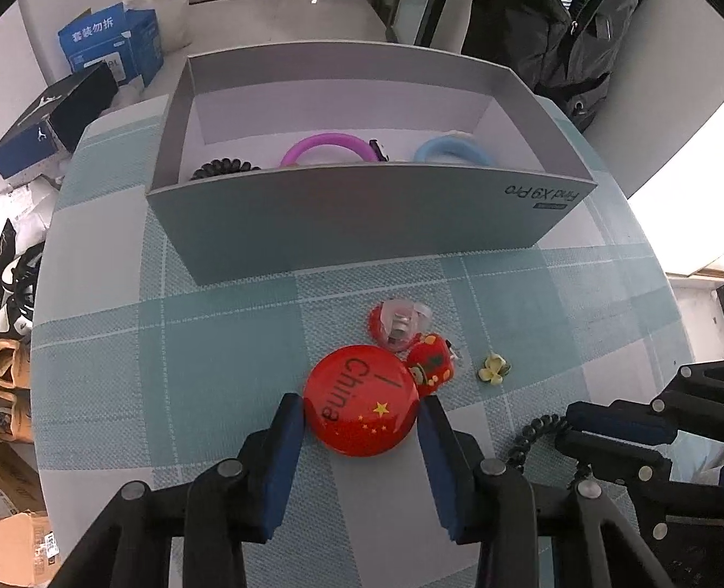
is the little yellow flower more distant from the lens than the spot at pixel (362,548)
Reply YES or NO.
YES
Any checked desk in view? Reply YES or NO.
YES
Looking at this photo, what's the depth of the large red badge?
The large red badge has a depth from the camera of 11.1 centimeters.
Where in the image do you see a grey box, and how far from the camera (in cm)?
(360,215), 11.8 centimeters
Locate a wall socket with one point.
I can't find the wall socket in this picture.
